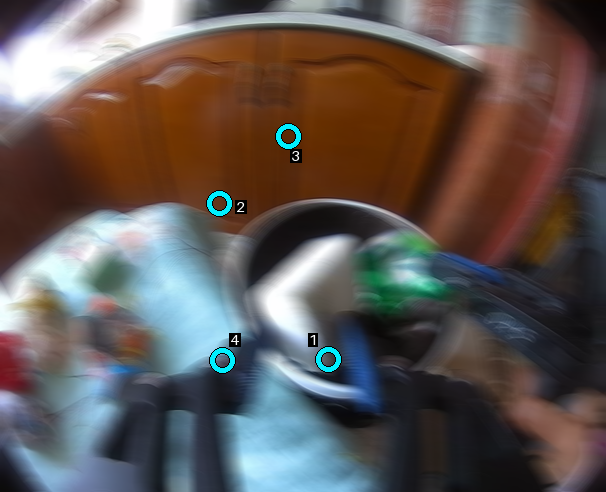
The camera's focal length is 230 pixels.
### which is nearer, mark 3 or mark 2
Mark 3

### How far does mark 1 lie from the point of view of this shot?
0.11 m

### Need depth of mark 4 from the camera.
0.08 m

